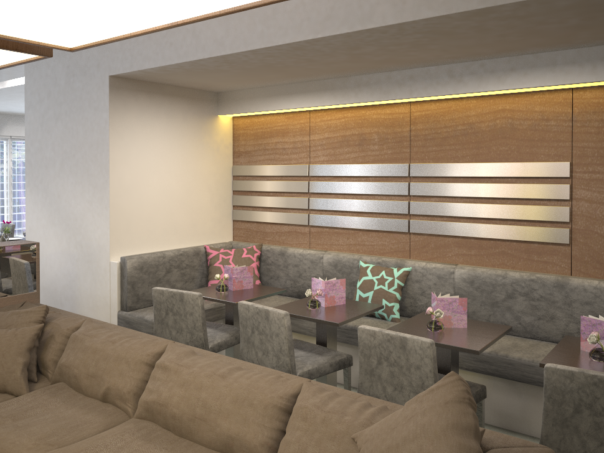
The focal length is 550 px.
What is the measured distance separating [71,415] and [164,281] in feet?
6.01

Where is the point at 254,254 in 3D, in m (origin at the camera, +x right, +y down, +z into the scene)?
(-0.39, 0.23, 4.59)

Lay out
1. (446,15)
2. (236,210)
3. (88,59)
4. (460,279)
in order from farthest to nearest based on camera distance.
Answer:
(236,210) → (88,59) → (460,279) → (446,15)

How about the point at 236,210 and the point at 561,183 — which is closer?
the point at 561,183

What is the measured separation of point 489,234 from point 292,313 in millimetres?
1435

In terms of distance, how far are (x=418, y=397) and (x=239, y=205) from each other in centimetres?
359

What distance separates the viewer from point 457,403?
5.01 feet

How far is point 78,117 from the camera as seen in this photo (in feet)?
13.9

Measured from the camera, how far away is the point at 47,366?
2945mm

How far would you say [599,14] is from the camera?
239 cm

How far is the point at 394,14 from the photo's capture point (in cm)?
255

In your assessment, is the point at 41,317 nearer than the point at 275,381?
No

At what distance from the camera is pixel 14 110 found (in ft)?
29.6

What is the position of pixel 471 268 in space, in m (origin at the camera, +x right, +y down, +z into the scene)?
(1.10, 0.27, 3.60)

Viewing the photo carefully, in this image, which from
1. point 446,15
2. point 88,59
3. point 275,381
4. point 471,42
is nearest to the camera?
point 275,381

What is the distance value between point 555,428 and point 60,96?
13.4ft

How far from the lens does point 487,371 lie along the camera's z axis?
3.17 metres

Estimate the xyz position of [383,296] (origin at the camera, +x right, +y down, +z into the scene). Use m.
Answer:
(0.56, 0.48, 3.82)

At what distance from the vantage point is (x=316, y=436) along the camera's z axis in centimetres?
192

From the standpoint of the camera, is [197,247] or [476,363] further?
[197,247]

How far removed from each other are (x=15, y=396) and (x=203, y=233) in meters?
2.24

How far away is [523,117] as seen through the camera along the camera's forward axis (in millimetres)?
3463

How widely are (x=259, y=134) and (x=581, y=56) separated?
2642mm
